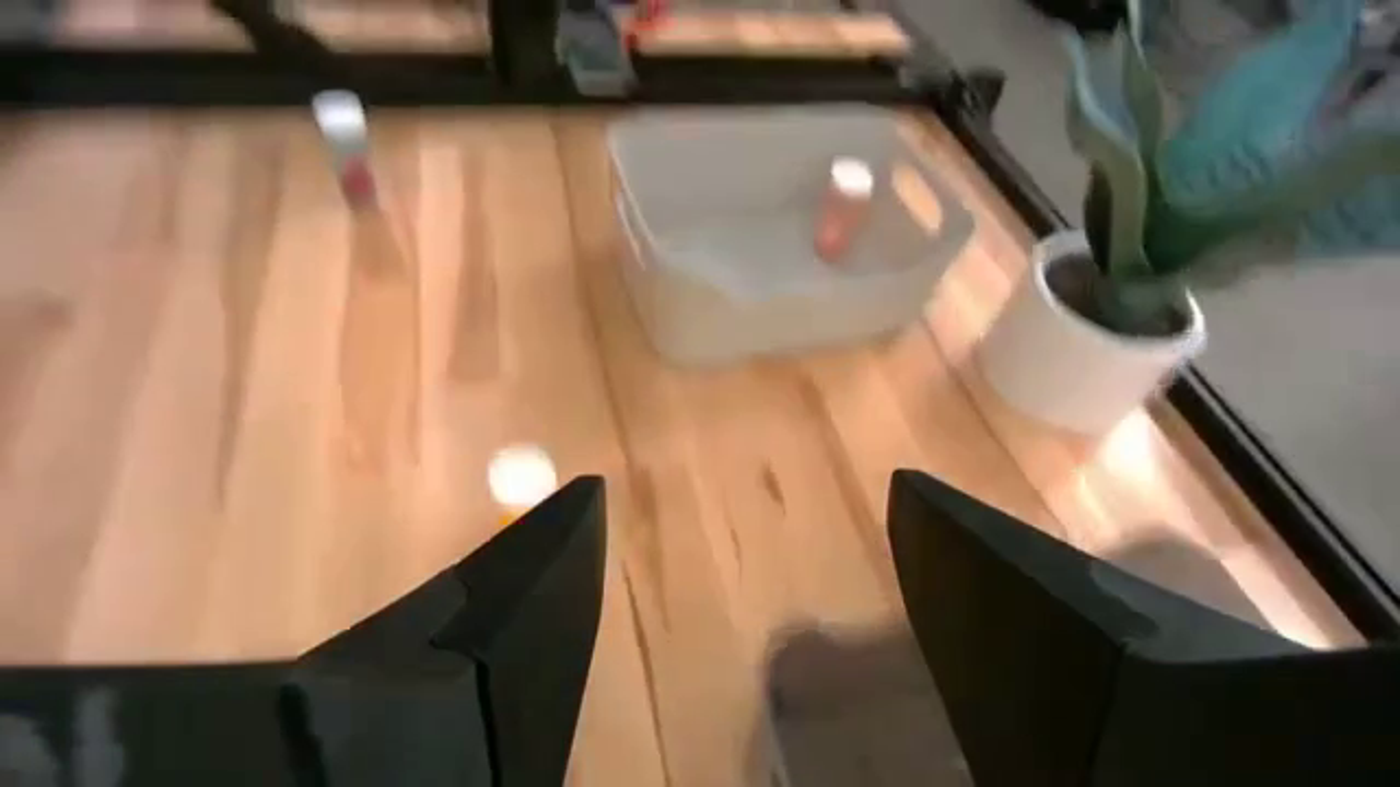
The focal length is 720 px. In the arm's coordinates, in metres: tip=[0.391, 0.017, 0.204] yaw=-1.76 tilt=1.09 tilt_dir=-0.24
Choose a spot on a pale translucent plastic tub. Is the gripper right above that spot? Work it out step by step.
Pale translucent plastic tub: pixel (740, 296)
Spot straight below the gripper: below the image
Offset right in the image ≈ 0.027 m
Offset up in the image ≈ 0.226 m
Image right, in the arm's axes = (cos(yaw), sin(yaw)) = (cos(-1.76), sin(-1.76)) = (-0.188, -0.982)
Image up, in the arm's axes = (-sin(yaw), cos(yaw)) = (0.982, -0.188)
Move = offset right · image right + offset up · image up = 0.027 · (-0.188, -0.982) + 0.226 · (0.982, -0.188) = (0.217, -0.069) m
New position = tip + move = (0.391, 0.017) + (0.217, -0.069) = (0.608, -0.052) m
Length of the move = √(0.217² + (-0.069)²) = 0.228 m
Lined up (within 0.02 m)? 0.228 ≥ 0.02, so no
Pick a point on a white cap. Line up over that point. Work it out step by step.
White cap: pixel (521, 479)
Spot straight below the gripper: below the image
Offset right in the image ≈ -0.066 m
Offset up in the image ≈ 0.104 m
Image right, in the arm's axes = (cos(yaw), sin(yaw)) = (cos(-1.76), sin(-1.76)) = (-0.188, -0.982)
Image up, in the arm's axes = (-sin(yaw), cos(yaw)) = (0.982, -0.188)
Move = offset right · image right + offset up · image up = -0.066 · (-0.188, -0.982) + 0.104 · (0.982, -0.188) = (0.115, 0.045) m
New position = tip + move = (0.391, 0.017) + (0.115, 0.045) = (0.506, 0.062) m
Length of the move = √(0.115² + 0.045²) = 0.123 m
Lined up to begin with (within 0.02 m)? 0.123 ≥ 0.02, so no
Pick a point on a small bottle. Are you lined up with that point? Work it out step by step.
Small bottle: pixel (843, 208)
Spot straight below the gripper: below the image
Offset right in the image ≈ 0.099 m
Offset up in the image ≈ 0.333 m
Image right, in the arm's axes = (cos(yaw), sin(yaw)) = (cos(-1.76), sin(-1.76)) = (-0.188, -0.982)
Image up, in the arm's axes = (-sin(yaw), cos(yaw)) = (0.982, -0.188)
Move = offset right · image right + offset up · image up = 0.099 · (-0.188, -0.982) + 0.333 · (0.982, -0.188) = (0.308, -0.160) m
New position = tip + move = (0.391, 0.017) + (0.308, -0.160) = (0.699, -0.143) m
Length of the move = √(0.308² + (-0.160)²) = 0.347 m
Lined up (within 0.02 m)? 0.347 ≥ 0.02, so no
